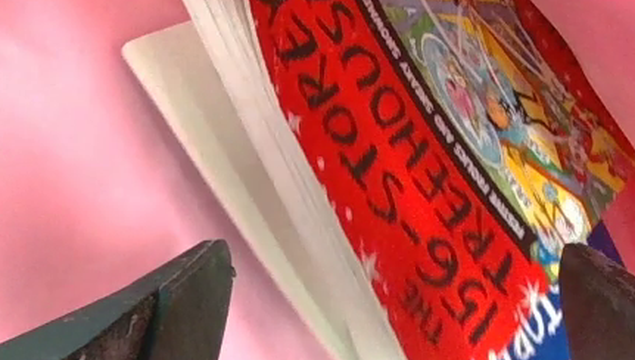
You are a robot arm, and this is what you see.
From this vantage point, how far off is the surface at (392, 46)?
a) 27.3 cm
b) 18.3 cm
b
From this vantage point, how far off is the surface at (261, 27)?
a) 9.2 cm
b) 16.5 cm
c) 5.1 cm
b
From this vantage point, how far off is the surface at (422, 129)?
a) 18.1 cm
b) 12.6 cm
a
From this vantage point, how far off is the surface at (176, 167)?
a) 10.0 cm
b) 18.9 cm
b
From this vantage point, how far off is the surface at (339, 250)?
a) 8.5 cm
b) 12.0 cm
c) 16.9 cm
c
From this vantage point, how far off is the surface at (83, 301)?
a) 16.4 cm
b) 24.7 cm
a
